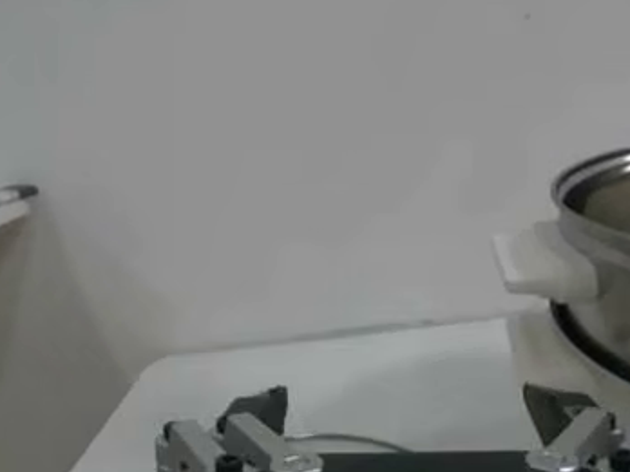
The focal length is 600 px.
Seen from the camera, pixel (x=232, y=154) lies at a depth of 66 centimetres.
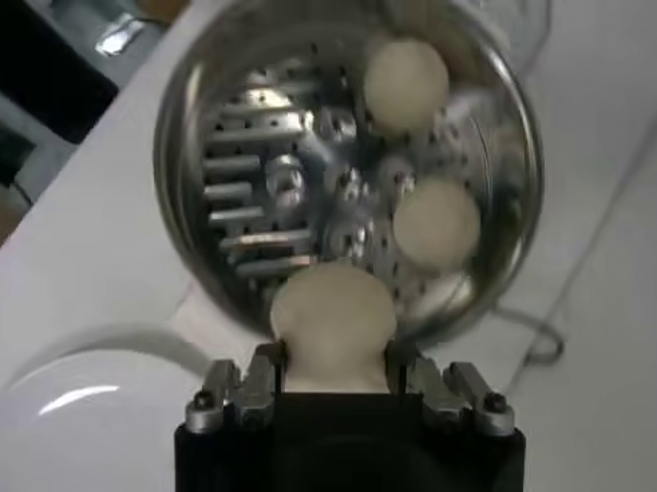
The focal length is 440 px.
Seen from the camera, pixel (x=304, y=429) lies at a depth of 14 centimetres.
